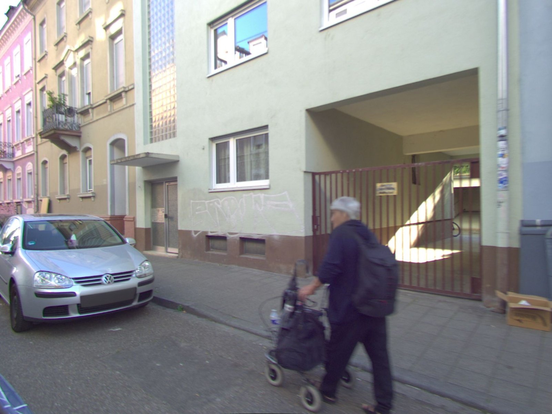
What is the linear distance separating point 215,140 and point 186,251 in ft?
9.52

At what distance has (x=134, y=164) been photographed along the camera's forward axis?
9601 millimetres

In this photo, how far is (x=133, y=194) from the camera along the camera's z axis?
1078 cm

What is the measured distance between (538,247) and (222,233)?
582 centimetres

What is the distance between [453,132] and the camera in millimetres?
9596

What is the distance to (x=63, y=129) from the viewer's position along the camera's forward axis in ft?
42.8

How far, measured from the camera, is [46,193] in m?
16.8

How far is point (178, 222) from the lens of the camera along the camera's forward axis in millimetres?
9641

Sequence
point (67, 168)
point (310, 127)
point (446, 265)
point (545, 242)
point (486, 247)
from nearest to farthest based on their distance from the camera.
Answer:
point (545, 242)
point (486, 247)
point (310, 127)
point (446, 265)
point (67, 168)

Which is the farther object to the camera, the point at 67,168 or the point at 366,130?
the point at 67,168

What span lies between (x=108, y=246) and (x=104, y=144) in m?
8.30

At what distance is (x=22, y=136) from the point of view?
62.2 feet

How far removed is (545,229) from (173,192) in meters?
8.25

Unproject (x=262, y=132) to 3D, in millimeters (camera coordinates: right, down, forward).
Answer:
(-307, -1573, 7431)

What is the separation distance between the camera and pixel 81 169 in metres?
13.5

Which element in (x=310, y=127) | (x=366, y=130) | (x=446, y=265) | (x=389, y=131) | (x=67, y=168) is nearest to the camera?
(x=310, y=127)

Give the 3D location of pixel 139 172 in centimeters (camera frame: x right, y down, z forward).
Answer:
(-422, -105, 1050)

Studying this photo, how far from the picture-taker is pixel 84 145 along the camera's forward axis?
1314 centimetres

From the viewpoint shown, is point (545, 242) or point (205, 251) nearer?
point (545, 242)

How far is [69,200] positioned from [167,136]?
7.26 meters

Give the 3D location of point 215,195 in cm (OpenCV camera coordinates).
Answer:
(-147, -27, 822)

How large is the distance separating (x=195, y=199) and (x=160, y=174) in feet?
5.87

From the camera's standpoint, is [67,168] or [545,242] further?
[67,168]
